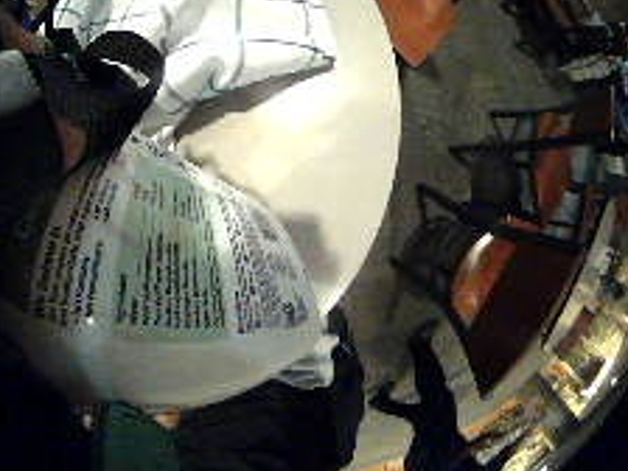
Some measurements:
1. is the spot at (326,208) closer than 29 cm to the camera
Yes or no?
Yes.
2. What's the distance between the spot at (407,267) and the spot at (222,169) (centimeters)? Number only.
101.5
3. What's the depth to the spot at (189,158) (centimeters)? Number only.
15.9
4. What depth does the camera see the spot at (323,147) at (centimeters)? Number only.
16.7
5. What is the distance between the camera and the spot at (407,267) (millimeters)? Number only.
1001
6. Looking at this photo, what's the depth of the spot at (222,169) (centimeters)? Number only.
16.6
